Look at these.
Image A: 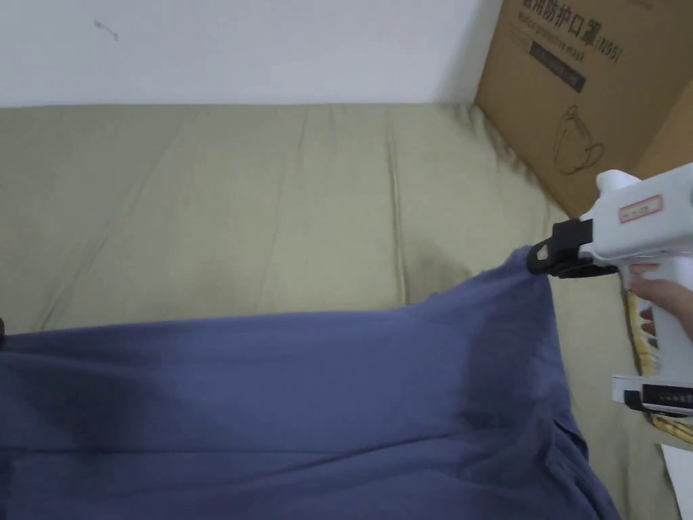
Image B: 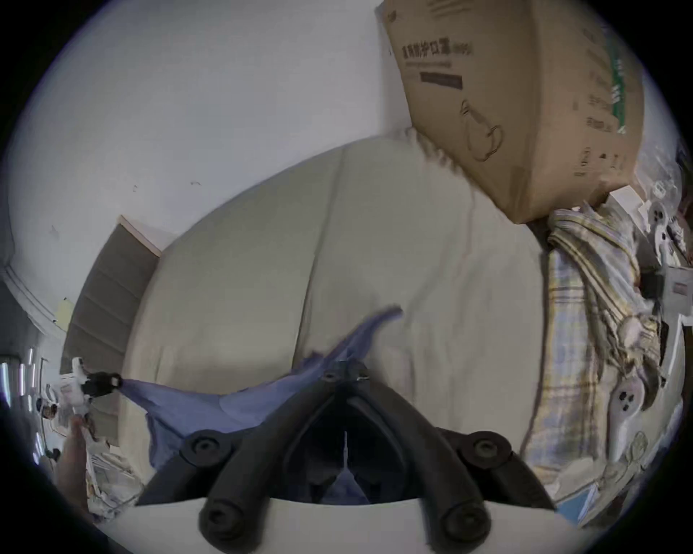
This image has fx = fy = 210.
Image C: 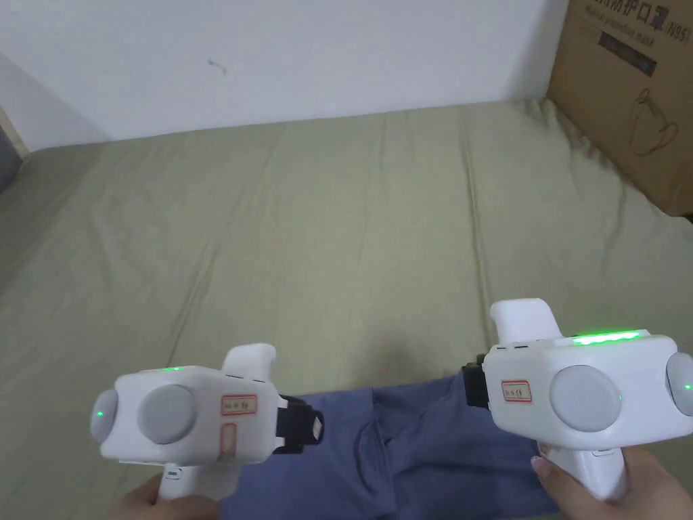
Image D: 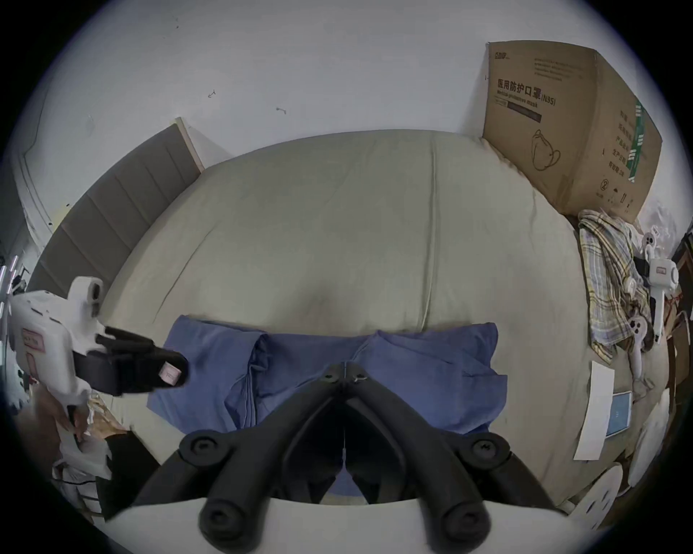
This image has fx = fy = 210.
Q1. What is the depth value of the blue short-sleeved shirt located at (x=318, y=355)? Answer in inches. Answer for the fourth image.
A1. 8.6 inches

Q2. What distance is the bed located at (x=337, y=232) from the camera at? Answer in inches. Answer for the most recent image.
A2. 13.6 inches

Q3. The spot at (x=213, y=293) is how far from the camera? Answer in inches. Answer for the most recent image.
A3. 12.1 inches

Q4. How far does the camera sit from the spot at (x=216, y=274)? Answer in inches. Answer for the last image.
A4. 13.2 inches

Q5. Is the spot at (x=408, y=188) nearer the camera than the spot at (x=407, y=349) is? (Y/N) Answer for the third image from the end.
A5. N

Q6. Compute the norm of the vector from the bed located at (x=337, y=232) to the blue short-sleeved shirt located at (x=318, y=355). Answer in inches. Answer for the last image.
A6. 8.2 inches

